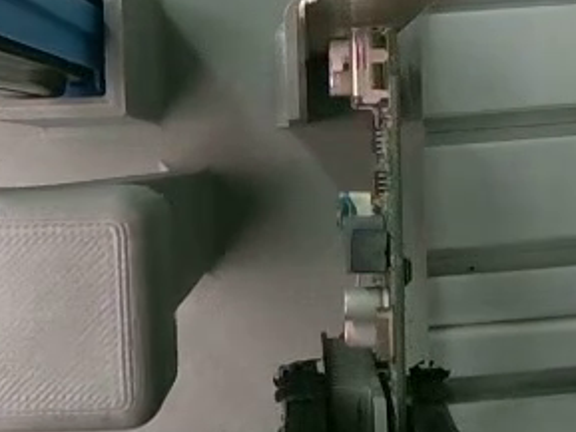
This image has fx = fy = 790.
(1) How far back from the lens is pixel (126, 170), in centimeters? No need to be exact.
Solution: roughly 23 cm
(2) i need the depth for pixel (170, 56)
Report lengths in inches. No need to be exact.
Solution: roughly 9 in
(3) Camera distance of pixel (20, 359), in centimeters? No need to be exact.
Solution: roughly 9 cm
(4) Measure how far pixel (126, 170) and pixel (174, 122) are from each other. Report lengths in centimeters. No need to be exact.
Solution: roughly 2 cm
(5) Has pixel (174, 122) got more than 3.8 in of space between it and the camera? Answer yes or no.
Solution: yes
